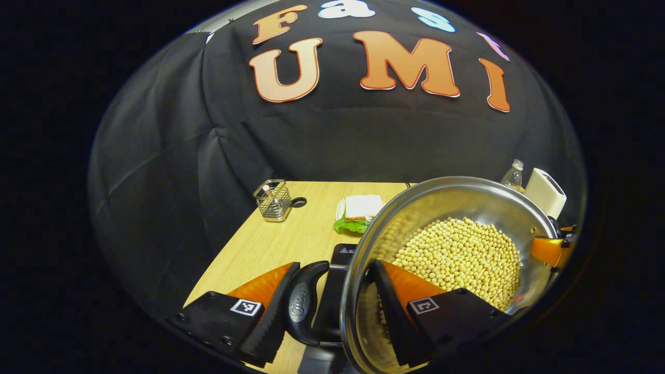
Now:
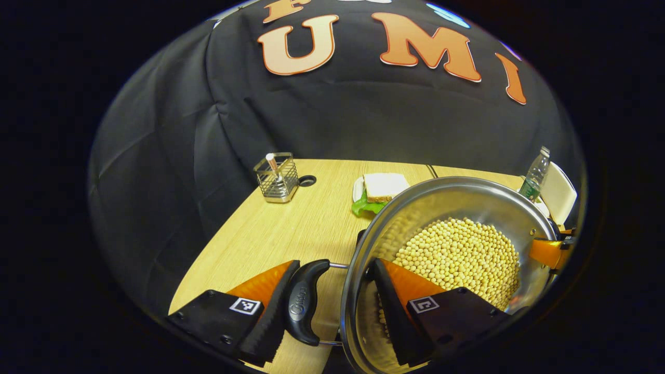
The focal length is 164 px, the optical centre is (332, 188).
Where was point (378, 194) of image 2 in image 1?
[354, 214]
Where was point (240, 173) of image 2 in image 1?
[241, 194]
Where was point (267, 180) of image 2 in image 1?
[264, 203]
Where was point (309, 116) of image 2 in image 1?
[300, 142]
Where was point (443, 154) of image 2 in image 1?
[423, 171]
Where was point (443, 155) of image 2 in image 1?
[423, 172]
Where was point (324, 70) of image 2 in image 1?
[311, 98]
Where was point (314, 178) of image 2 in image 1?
[305, 200]
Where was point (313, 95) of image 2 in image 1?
[302, 123]
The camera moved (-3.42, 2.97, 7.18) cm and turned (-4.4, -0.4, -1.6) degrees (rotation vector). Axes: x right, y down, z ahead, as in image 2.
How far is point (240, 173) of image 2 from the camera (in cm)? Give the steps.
Match in image 1: (241, 194)
Lens distortion: too large to triangulate
Depth ≈ 62.0 cm
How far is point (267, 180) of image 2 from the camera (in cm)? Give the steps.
Match in image 1: (264, 203)
Lens distortion: small
Without the rotation = (264, 203) rotated by (4.4, 0.4, 1.6) degrees = (265, 188)
Shift in y = 188 − 180 = 8 px, too small to triangulate
Depth ≈ 34.1 cm
